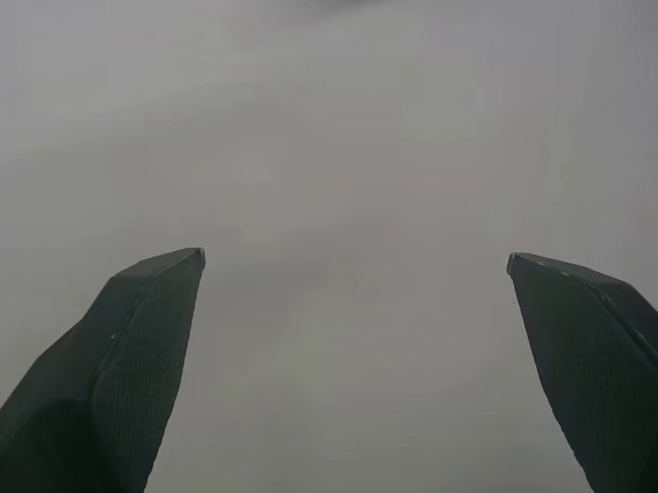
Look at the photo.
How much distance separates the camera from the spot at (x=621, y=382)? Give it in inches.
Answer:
Estimated at 2.6 inches.
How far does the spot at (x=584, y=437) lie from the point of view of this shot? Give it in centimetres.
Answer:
Close to 7.4 centimetres.
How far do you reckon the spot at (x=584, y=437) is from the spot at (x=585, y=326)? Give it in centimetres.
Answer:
I'd say 1.8 centimetres.
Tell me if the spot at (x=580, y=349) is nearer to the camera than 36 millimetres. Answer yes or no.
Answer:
No.
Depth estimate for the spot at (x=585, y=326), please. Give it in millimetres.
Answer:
The depth is 73 millimetres.
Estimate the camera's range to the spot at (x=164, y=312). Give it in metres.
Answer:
Its depth is about 0.077 metres.
